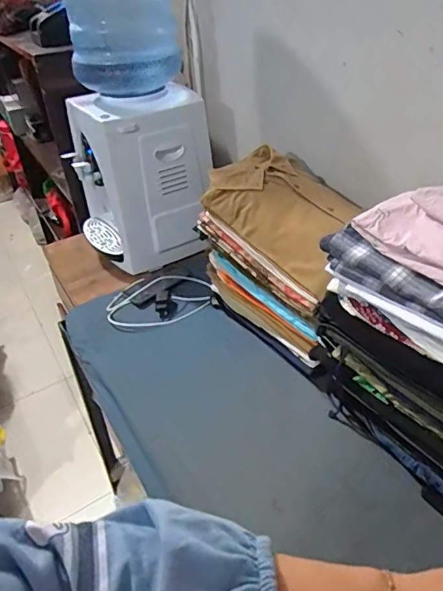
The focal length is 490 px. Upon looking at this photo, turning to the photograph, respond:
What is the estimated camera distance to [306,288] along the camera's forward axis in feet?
2.68

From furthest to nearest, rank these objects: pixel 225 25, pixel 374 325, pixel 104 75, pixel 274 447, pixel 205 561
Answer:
pixel 225 25, pixel 104 75, pixel 274 447, pixel 374 325, pixel 205 561

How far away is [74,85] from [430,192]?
1152 mm

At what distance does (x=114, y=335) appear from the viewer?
1.15 metres

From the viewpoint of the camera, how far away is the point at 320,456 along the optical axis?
85.2 centimetres

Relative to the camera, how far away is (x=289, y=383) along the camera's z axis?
3.330 feet

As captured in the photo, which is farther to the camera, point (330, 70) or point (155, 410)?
point (330, 70)

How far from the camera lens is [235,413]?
1029mm

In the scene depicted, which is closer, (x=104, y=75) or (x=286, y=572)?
(x=286, y=572)

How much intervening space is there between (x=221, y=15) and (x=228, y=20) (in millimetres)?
21

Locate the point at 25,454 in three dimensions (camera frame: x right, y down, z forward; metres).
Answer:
(-0.749, 0.605, 2.013)

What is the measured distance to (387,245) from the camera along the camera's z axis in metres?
0.65

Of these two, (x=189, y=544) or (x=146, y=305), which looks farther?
(x=146, y=305)

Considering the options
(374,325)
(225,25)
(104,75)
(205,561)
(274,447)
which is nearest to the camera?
(205,561)

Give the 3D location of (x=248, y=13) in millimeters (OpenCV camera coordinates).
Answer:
(71, -749, 1225)

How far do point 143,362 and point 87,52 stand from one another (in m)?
0.75

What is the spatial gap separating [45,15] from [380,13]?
95.6 centimetres

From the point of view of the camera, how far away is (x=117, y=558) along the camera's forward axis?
1.074 ft

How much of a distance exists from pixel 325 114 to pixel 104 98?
0.58 metres

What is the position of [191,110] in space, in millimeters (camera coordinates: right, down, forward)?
(-72, -453, 1160)

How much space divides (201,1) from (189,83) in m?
0.27

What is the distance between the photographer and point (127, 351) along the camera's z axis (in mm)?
1120

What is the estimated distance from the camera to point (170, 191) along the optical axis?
50.21 inches
